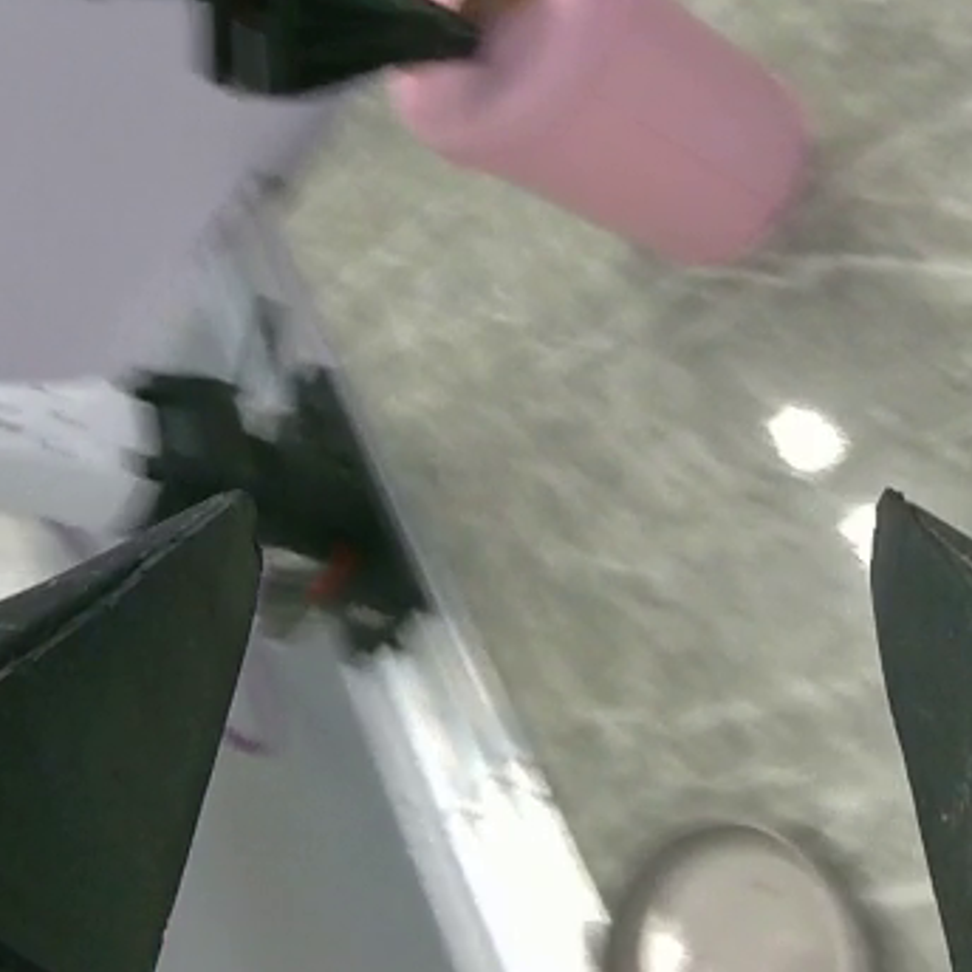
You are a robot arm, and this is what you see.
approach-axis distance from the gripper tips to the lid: 3 centimeters.
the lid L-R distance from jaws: Right: 6 centimeters.
